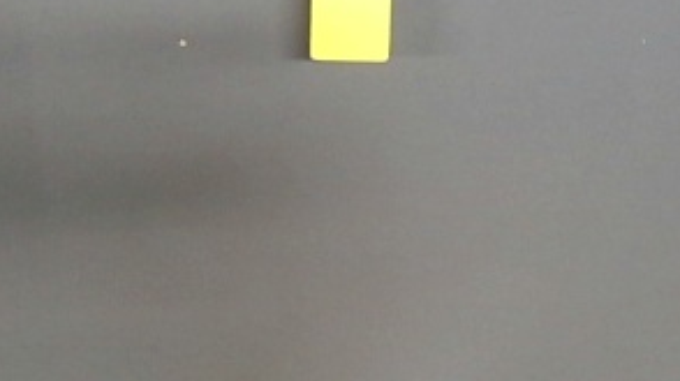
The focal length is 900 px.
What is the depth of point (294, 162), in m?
0.633
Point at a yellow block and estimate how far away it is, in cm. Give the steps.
Location: (348, 5)
Edges: (311, 19), (389, 19)
Apparent size = 389 - 311 = 78 px
Actual size ≈ 4.9 cm
Depth = focal length × actual size / apparent size = 900 × 4.9 / 78 = 56.5 cm
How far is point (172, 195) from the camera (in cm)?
64.1
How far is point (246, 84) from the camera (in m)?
0.622
